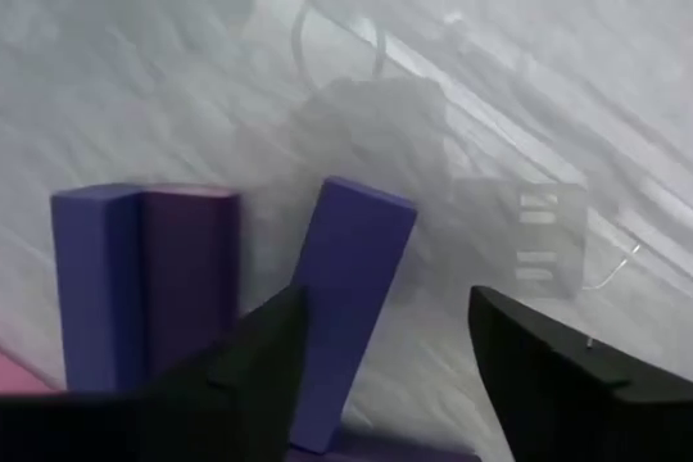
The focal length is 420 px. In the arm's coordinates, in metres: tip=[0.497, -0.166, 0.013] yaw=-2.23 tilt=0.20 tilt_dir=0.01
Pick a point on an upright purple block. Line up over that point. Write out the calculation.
Upright purple block: at (350, 302)
Going straight down, the gripper lands at: (392, 302)
Error right in the picture ≈ -0.011 m
Error up in the picture ≈ 0.001 m
Picture right, in the arm's axes = (cos(yaw), sin(yaw)) = (cos(-2.23), sin(-2.23)) = (-0.612, -0.790)
Picture up, in the arm's axes = (-sin(yaw), cos(yaw)) = (0.790, -0.612)
Move = error right × picture right + error up × picture up = -0.011 × (-0.612, -0.790) + 0.001 × (0.790, -0.612) = (0.008, 0.008) m
Target = tip + move = (0.497, -0.166) + (0.008, 0.008) = (0.505, -0.158) m
Distance to move = √(0.008² + 0.008²) = 0.011 m
Lined up before the move (within 0.02 m)? 0.011 < 0.02, so yes
